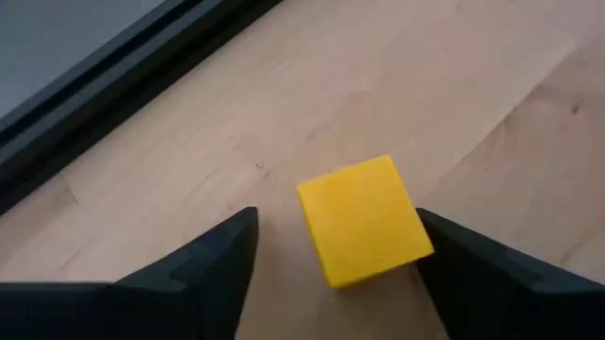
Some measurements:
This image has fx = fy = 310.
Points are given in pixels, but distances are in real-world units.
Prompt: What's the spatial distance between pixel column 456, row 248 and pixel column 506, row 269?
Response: 0.6 inches

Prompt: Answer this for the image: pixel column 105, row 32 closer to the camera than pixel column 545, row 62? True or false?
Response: false

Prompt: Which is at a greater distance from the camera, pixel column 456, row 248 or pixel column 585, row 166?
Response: pixel column 585, row 166

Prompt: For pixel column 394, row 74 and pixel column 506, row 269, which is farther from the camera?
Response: pixel column 394, row 74

